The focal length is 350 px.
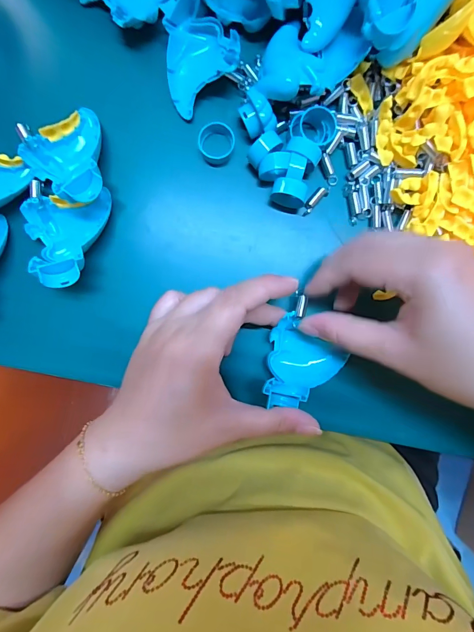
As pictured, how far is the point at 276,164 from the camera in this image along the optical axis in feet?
0.791

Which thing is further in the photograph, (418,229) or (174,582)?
(418,229)

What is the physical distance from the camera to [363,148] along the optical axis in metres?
0.255

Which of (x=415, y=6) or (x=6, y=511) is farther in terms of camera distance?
(x=6, y=511)

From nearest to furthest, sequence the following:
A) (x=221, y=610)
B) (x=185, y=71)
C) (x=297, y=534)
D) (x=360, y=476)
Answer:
(x=221, y=610)
(x=297, y=534)
(x=185, y=71)
(x=360, y=476)

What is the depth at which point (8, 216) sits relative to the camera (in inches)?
10.11

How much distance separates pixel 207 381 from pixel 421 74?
9.46 inches

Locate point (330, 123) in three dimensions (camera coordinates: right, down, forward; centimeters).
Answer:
(6.5, -13.5, 24.7)

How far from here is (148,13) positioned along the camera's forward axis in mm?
237

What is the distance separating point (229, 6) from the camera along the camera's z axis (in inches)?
9.71

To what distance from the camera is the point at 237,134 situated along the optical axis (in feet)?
0.860

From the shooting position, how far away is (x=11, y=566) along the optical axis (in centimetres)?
24.1

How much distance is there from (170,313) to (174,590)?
6.08 inches

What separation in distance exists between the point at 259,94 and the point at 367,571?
11.84 inches

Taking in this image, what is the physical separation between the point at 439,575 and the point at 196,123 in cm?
39.1

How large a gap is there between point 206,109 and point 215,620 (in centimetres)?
31.5

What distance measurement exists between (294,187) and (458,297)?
128 mm

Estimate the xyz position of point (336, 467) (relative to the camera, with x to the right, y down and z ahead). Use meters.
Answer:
(0.085, 0.129, 0.300)

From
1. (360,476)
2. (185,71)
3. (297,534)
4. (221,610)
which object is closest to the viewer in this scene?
(221,610)

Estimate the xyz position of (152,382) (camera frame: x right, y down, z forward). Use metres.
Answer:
(-0.050, 0.040, 0.208)

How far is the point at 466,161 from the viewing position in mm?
234

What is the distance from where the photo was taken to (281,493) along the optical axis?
0.275 metres

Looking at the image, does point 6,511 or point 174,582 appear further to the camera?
point 6,511
